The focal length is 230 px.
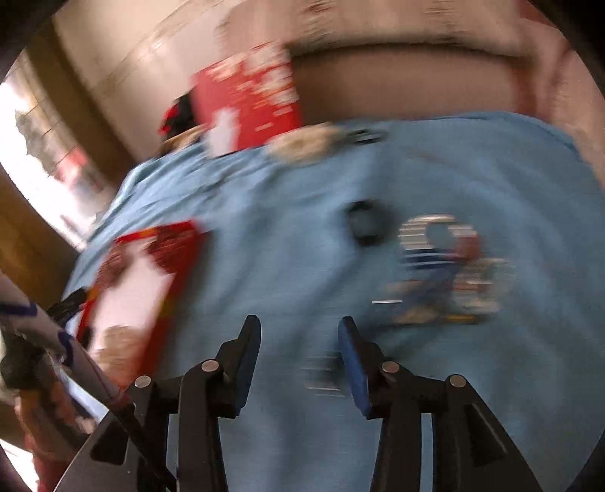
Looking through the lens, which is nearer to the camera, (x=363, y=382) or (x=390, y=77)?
(x=363, y=382)

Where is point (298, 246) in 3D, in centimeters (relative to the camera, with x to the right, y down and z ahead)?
(-0.1, -1.6, 26.6)

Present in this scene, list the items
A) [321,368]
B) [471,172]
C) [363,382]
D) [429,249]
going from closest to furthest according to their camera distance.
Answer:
[363,382]
[321,368]
[429,249]
[471,172]

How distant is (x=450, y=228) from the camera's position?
0.216 m

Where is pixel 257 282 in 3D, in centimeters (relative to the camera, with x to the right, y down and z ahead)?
(-4.6, 2.4, 25.5)

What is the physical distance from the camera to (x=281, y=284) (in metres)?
0.243

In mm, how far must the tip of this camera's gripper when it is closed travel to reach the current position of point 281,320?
94

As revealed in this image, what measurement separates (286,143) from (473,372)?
40.2 centimetres

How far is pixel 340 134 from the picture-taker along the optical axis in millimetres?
395

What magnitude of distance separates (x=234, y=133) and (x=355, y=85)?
29.4cm

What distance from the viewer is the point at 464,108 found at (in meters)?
0.336

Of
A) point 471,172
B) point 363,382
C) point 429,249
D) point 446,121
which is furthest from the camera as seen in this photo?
point 446,121

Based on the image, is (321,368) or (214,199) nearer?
(321,368)

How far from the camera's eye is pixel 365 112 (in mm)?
433

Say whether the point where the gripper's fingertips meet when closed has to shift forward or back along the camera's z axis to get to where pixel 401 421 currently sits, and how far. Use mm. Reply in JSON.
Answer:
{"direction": "back", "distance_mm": 79}

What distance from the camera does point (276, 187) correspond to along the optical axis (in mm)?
344

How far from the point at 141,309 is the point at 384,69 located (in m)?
0.641

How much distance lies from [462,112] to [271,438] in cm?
65.4

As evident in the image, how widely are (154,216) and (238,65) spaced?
0.375 meters

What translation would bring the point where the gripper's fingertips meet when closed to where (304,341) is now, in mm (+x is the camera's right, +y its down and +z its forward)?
(4, 36, 72)

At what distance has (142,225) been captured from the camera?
1.424 feet

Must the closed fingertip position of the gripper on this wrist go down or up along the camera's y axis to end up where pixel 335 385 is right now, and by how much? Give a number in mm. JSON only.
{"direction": "down", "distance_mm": 66}

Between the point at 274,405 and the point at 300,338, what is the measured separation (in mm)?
66

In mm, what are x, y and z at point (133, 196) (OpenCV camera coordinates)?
(-520, -201, 577)

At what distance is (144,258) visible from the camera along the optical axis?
350 millimetres

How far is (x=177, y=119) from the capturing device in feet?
2.141

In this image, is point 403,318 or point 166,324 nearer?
point 403,318
